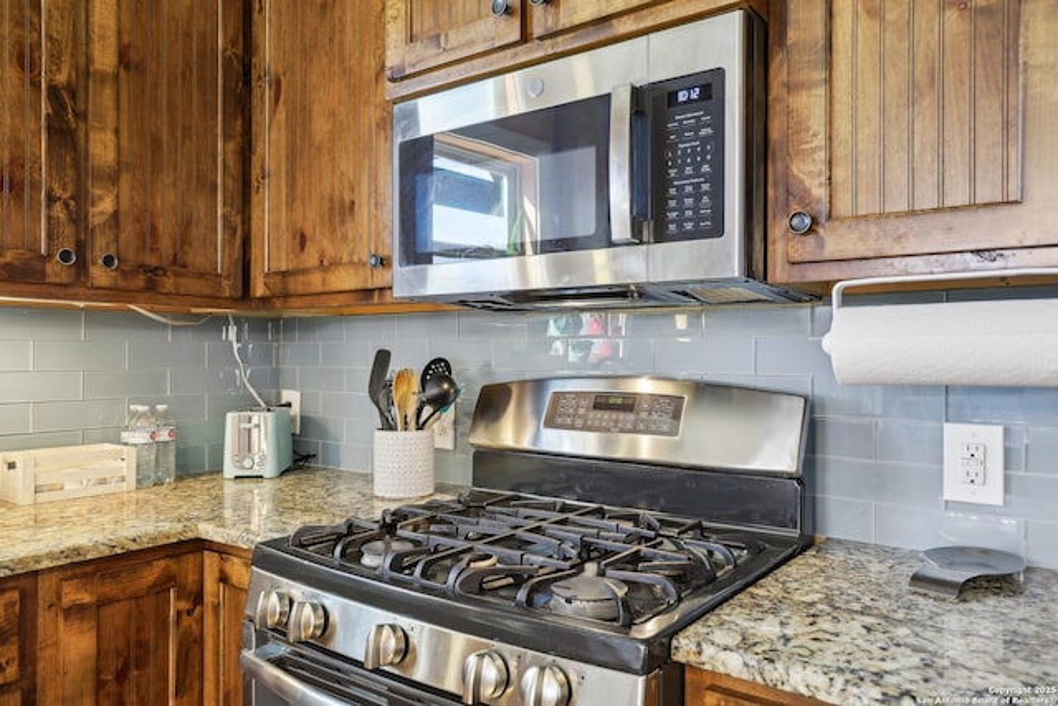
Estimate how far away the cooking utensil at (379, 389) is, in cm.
185.7
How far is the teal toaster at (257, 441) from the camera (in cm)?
206.6
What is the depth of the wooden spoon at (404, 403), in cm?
182.1
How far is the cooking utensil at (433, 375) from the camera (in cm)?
189.7
